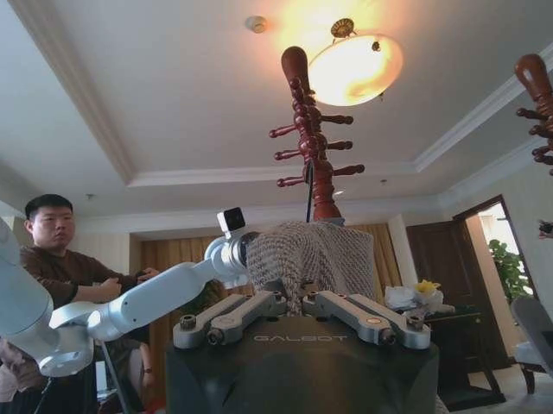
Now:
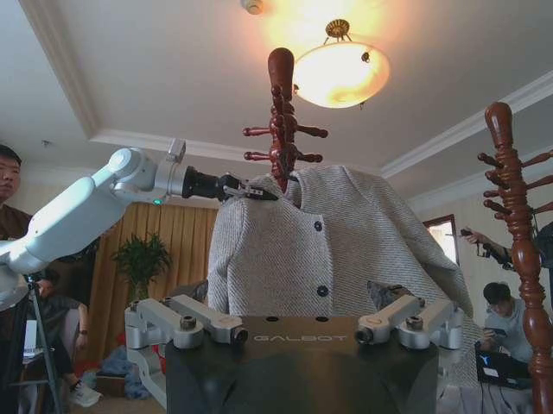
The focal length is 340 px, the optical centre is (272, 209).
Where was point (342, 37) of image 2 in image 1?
[349, 35]
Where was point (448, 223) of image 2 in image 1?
[498, 206]
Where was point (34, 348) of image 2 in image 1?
[106, 389]
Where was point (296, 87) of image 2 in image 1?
[313, 92]
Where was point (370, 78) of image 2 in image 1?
[384, 66]
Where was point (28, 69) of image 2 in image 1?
[66, 130]
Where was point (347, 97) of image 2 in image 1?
[365, 90]
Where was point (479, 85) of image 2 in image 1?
[502, 52]
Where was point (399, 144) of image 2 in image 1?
[428, 132]
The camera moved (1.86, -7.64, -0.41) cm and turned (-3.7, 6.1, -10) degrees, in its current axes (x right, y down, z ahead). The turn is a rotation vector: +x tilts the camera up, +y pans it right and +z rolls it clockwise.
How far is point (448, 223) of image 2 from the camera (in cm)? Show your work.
Match in image 1: (498, 206)
Lens distortion: small
With the camera's turn undone = (498, 206) rotated by (3.7, -6.1, 10) degrees = (448, 219)
Parallax in y = 219 - 223 = -4 px, too small to triangulate
Depth ~ 455.0 cm
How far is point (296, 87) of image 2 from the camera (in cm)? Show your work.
Match in image 1: (313, 92)
Lens distortion: small
With the camera's turn undone = (313, 92) rotated by (3.7, -6.1, 10) degrees = (299, 74)
Parallax in y = 74 - 87 = -13 px
Pixels from centre = 74 - 209 = -135 px
Depth = (focal length * move down - pixels from centre * move ahead) / parallax = (340 * (-7.64) - (-135) * (-0.41)) / (-13) = (-2597.6 - 55.35) / (-13) = -2652.95 / (-13) = 204.1 cm
